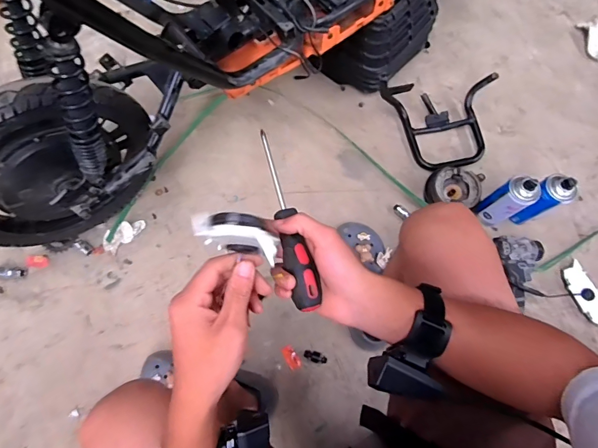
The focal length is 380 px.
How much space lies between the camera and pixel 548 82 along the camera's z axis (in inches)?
41.49

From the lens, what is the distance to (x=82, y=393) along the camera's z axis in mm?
780

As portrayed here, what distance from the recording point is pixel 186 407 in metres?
0.303

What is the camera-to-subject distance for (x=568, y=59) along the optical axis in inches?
42.63

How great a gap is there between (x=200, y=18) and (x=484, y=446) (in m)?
0.764

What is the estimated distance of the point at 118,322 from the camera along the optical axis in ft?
2.732

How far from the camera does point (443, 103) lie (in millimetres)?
1008

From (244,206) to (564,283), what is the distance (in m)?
0.744

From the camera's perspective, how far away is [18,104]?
54.2cm

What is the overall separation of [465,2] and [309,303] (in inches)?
44.58

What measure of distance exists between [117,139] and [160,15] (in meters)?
0.250

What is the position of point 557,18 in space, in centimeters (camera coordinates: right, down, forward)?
(74.7, -59.5, 113.2)

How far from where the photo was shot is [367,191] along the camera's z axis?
3.022 feet

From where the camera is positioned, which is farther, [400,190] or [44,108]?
[400,190]

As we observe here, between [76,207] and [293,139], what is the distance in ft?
1.679

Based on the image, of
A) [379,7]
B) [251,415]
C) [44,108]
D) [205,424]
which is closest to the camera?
[205,424]

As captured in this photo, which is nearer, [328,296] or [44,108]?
[328,296]

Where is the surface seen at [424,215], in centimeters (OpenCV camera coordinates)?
(14.7, -1.0, 45.4)

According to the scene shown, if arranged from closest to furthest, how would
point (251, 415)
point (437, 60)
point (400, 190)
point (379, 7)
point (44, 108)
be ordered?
point (251, 415) → point (44, 108) → point (379, 7) → point (400, 190) → point (437, 60)

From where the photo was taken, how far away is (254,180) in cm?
93.3

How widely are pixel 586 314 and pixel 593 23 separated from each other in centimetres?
82.2

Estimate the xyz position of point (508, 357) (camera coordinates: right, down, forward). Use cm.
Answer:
(18.6, 11.9, 34.7)

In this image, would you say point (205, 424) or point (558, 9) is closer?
point (205, 424)
